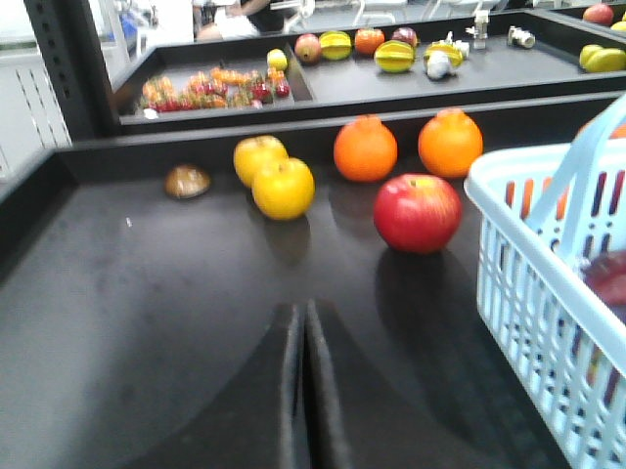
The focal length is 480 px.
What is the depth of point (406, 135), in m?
0.804
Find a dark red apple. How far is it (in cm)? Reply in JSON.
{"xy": [307, 48], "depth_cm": 142.0}
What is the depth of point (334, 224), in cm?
63.9
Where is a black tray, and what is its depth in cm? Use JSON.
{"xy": [350, 87], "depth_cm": 121.4}
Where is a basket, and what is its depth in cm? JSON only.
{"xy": [551, 202], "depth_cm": 30.3}
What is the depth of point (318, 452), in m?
0.084
